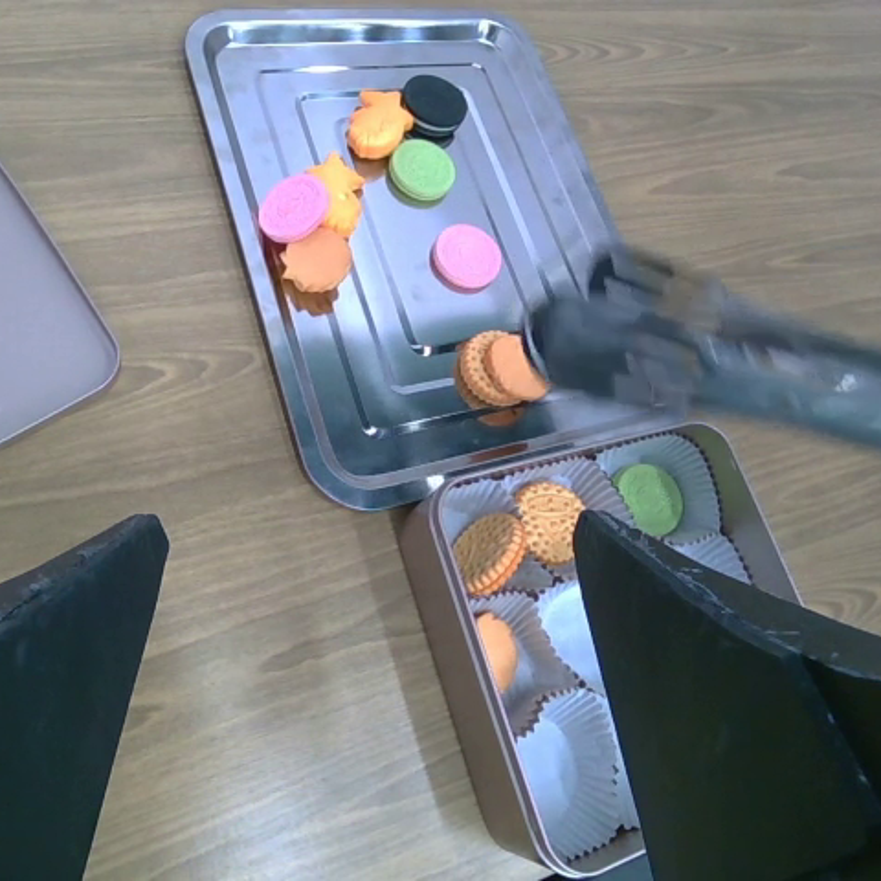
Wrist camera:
(1) From the camera's view, which way should the orange flower cookie at 379,127 not be slid if it is meant to get closer to the round orange cookie at 549,509 sideways: left or right?
a) right
b) left
Solution: b
(2) If you reflected this image in a mirror held along its side edge, would the reflection show the round orange cookie at 549,509 to the right or left of the orange flower cookie at 379,127?
a) right
b) left
Solution: b
